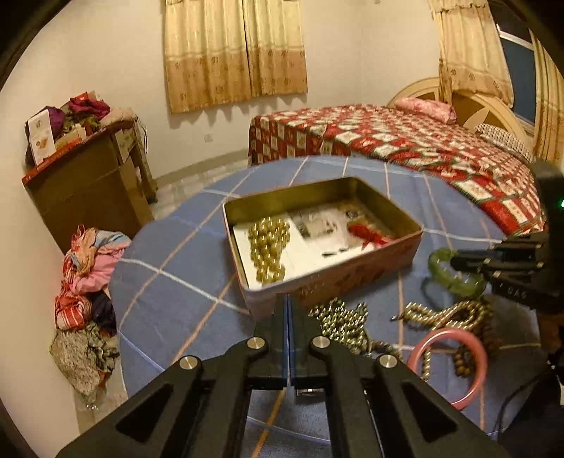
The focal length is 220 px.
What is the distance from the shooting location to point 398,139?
0.626 metres

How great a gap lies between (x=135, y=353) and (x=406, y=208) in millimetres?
413

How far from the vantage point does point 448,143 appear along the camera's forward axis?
28.44 inches

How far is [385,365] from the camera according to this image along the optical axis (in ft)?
0.199

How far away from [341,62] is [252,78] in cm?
125.9

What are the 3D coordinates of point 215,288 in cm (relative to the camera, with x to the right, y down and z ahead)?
(-7.2, 4.8, 21.6)

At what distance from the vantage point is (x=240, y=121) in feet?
6.626

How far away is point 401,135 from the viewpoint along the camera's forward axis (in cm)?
66.8

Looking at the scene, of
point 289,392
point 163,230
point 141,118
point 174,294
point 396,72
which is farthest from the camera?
point 396,72

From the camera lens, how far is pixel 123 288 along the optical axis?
21.5 cm

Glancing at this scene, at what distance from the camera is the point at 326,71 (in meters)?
2.011

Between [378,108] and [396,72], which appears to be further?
[396,72]

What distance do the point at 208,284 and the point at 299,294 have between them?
0.103m

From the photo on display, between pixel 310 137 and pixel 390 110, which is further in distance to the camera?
pixel 390 110

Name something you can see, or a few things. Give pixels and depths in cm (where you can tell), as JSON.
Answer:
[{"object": "green bangle", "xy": [454, 278]}, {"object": "dresser", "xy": [88, 183]}, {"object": "pink bangle", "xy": [448, 333]}, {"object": "pink tin", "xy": [335, 278], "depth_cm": 18.3}, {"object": "red trinket", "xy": [366, 234], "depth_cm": 26.0}, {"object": "gold pearl string", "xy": [267, 246]}]

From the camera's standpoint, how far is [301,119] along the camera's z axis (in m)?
0.999

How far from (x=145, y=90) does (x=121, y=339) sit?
86.50 inches

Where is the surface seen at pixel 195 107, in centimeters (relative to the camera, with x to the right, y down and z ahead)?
(-84.6, -128.6, 163.9)
